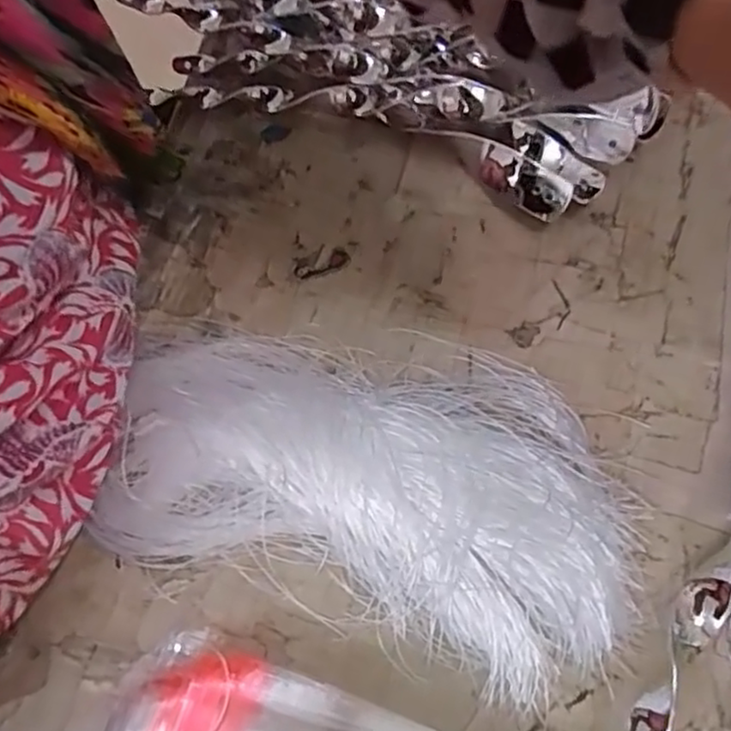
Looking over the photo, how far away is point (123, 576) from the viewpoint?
0.309m

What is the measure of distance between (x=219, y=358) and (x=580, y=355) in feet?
0.591

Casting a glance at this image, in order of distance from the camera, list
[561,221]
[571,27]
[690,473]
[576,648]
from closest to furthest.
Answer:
[571,27] → [576,648] → [690,473] → [561,221]

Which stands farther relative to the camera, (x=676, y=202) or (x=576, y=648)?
(x=676, y=202)

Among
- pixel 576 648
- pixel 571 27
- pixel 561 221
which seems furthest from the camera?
pixel 561 221

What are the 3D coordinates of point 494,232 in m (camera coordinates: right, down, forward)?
(0.069, -0.071, 0.365)

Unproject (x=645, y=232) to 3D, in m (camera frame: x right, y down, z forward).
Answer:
(0.148, -0.070, 0.361)

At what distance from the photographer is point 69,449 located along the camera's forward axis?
0.271 meters

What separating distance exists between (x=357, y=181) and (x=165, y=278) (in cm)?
11.6

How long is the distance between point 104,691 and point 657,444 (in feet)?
0.899

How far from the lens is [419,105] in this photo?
370 mm

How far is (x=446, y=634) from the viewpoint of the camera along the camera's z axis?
0.974 feet

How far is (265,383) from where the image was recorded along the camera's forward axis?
1.088ft

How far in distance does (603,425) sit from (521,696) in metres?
0.128

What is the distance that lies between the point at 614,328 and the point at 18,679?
32.1cm

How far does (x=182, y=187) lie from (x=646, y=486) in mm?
286

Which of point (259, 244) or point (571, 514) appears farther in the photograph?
point (259, 244)

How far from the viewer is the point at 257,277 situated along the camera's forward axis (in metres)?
0.359

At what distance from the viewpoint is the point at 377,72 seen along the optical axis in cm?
36.9

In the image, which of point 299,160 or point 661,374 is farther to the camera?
point 299,160

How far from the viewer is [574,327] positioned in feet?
1.135

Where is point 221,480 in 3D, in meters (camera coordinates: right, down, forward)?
(-0.066, 0.053, 0.313)

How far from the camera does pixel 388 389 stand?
33.1cm
